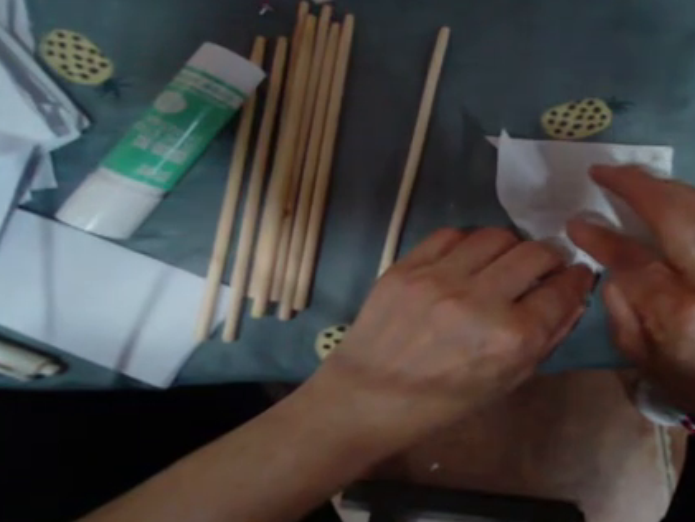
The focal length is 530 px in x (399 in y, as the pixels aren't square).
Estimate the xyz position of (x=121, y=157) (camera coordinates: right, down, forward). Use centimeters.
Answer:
(-9.3, -5.9, 24.5)

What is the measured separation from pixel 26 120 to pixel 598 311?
11.01 inches

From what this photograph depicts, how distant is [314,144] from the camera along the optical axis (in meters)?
0.26

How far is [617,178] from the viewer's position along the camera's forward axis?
8.12 inches

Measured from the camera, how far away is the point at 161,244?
26.6cm

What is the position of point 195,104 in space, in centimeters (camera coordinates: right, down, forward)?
(-6.3, -8.9, 23.8)

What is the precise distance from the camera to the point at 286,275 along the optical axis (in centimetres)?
25.4

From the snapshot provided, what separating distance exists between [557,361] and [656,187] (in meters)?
0.11

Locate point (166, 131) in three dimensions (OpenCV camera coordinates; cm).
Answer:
(-7.4, -7.3, 24.0)

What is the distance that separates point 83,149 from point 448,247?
0.18 meters

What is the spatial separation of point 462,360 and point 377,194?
118 mm

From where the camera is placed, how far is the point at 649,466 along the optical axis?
631 millimetres

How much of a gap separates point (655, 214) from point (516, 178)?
0.217ft

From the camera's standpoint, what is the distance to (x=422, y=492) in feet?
2.25

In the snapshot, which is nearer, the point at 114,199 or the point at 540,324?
the point at 540,324

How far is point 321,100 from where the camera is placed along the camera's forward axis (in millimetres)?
257

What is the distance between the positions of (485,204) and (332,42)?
0.13 meters

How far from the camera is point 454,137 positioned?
0.25 meters

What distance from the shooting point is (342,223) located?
257mm
